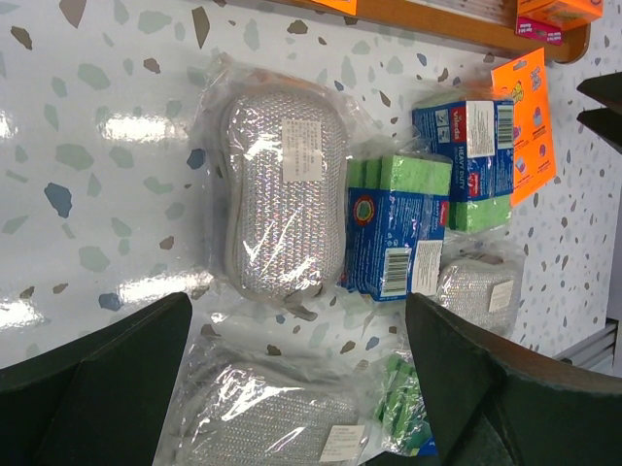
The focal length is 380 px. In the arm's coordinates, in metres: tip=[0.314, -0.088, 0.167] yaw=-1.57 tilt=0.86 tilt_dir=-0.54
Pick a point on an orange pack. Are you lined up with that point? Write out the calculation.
Orange pack: pixel (521, 78)
Going straight down, the gripper lands at: (194, 245)
Error right in the image: about 0.337 m
Error up in the image: about 0.159 m
Image right, in the arm's axes = (cos(yaw), sin(yaw)) = (cos(-1.57), sin(-1.57)) = (0.001, -1.000)
Image up, in the arm's axes = (-sin(yaw), cos(yaw)) = (1.000, 0.001)
Move = error right * image right + error up * image up = 0.337 * (0.001, -1.000) + 0.159 * (1.000, 0.001) = (0.159, -0.337) m
New position = tip + move = (0.314, -0.088) + (0.159, -0.337) = (0.473, -0.425) m
Distance to move = sqrt(0.159^2 + (-0.337)^2) = 0.373 m
Lined up (within 0.02 m)? 0.373 >= 0.02, so no
